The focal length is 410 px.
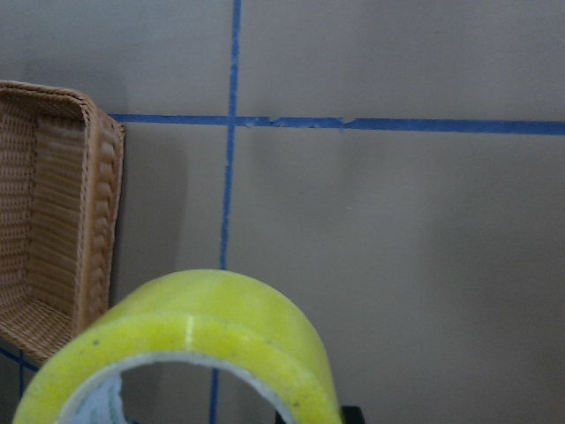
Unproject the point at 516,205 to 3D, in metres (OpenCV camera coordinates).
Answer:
(0.178, -0.004, 0.312)

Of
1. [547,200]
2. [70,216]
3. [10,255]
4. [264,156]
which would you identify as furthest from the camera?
[10,255]

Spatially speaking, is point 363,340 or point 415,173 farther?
point 363,340

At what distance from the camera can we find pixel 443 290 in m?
0.342

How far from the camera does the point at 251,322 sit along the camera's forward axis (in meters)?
0.118

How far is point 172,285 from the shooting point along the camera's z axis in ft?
0.445

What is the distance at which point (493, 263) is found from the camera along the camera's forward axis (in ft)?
1.058

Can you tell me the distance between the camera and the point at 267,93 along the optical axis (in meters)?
0.417

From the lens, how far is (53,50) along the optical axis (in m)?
0.588

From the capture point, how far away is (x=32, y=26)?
2.008 feet

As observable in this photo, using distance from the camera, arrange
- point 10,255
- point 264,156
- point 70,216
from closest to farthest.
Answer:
point 264,156, point 70,216, point 10,255

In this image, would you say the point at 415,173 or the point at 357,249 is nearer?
the point at 415,173

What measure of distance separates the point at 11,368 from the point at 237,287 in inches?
29.66

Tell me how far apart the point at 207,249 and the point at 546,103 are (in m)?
0.348

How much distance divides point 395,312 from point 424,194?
0.351 ft

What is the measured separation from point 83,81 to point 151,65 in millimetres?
131

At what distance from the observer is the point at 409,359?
358 millimetres

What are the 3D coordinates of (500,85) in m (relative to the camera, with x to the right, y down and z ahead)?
(0.167, -0.097, 0.314)

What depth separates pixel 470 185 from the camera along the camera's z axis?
1.076 feet

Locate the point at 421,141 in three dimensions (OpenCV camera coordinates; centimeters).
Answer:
(11.6, -5.8, 34.5)

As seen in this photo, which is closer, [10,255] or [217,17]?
[217,17]

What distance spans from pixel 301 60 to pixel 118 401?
33.6 centimetres

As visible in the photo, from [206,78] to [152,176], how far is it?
0.138 meters
